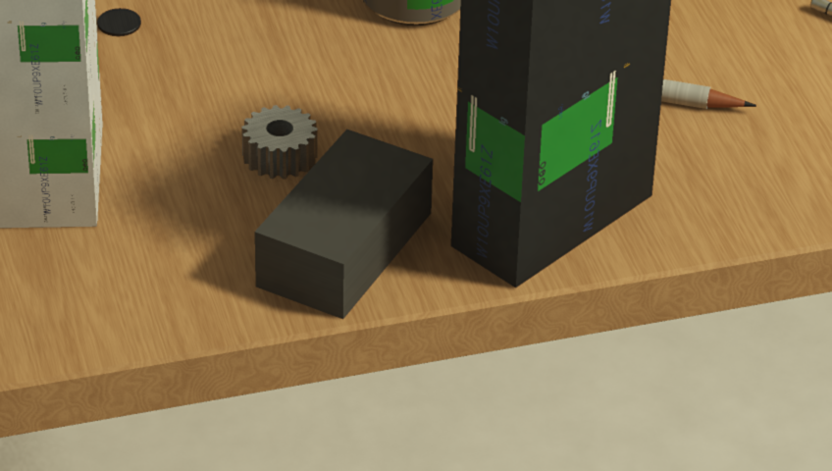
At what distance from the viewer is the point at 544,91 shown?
3.850 ft

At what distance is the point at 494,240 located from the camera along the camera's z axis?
1.228 metres

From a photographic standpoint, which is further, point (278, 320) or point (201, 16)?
point (201, 16)

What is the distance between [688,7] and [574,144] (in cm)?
20.9

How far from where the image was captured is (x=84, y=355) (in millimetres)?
1195

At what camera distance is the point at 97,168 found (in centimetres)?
126.9

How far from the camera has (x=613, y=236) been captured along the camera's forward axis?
4.140 feet

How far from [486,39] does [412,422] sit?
49.77 inches

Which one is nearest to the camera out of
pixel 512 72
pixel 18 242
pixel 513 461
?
pixel 512 72

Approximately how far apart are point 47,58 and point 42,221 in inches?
3.51

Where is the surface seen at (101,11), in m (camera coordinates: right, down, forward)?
(-0.152, -0.108, 1.383)

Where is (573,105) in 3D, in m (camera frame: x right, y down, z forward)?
(0.066, -0.054, 1.196)

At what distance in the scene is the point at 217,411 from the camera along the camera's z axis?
2.414m

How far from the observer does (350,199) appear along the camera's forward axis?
122.9 cm

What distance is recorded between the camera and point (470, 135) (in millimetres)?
1206

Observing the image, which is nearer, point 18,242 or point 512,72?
point 512,72

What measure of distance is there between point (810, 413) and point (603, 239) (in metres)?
1.205
